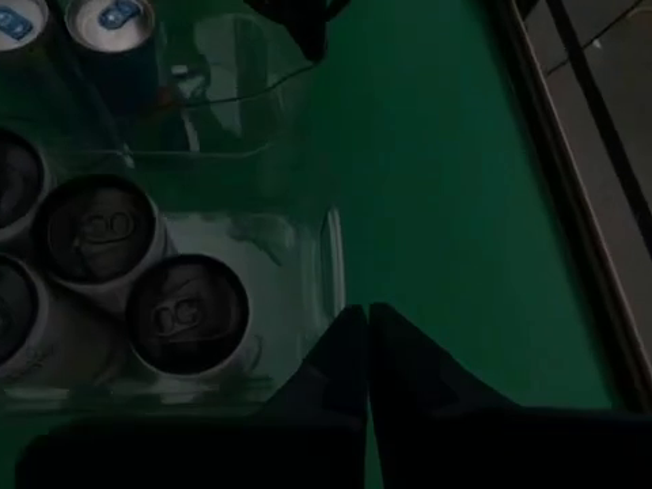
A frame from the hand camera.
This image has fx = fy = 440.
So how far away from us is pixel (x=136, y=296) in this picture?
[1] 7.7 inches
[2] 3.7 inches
[1]
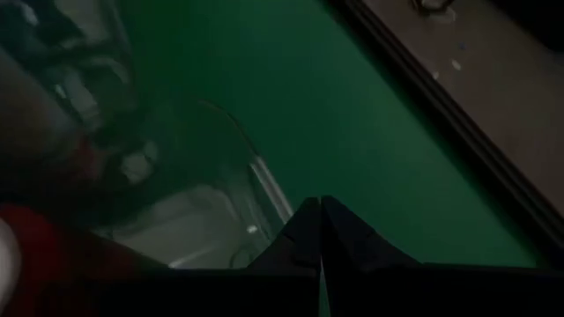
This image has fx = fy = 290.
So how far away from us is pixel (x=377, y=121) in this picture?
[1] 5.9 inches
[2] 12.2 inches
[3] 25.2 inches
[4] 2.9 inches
[2]
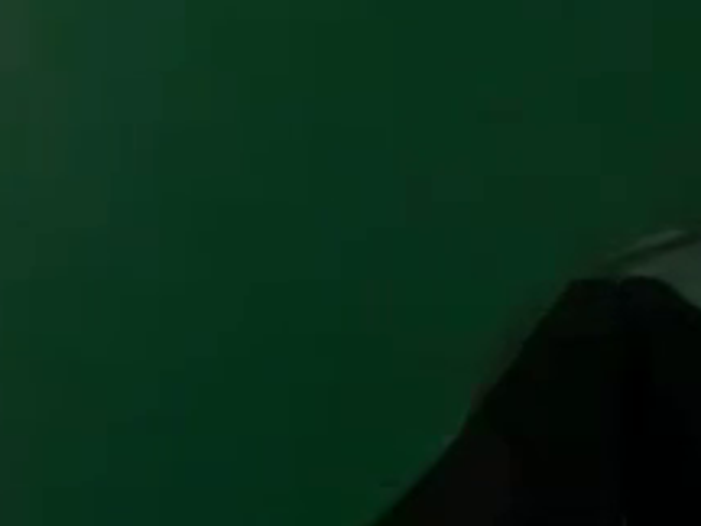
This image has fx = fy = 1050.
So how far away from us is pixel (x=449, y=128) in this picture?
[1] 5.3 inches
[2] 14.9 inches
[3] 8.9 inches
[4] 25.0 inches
[3]
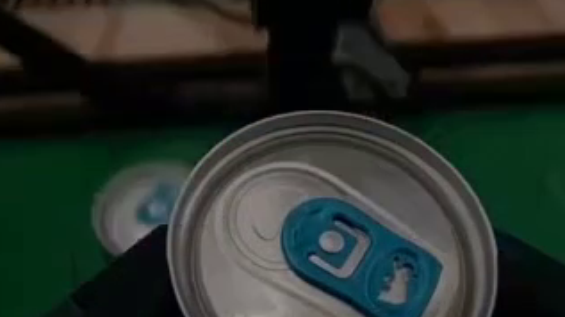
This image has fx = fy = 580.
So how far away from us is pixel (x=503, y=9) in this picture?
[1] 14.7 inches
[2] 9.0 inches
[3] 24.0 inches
[3]
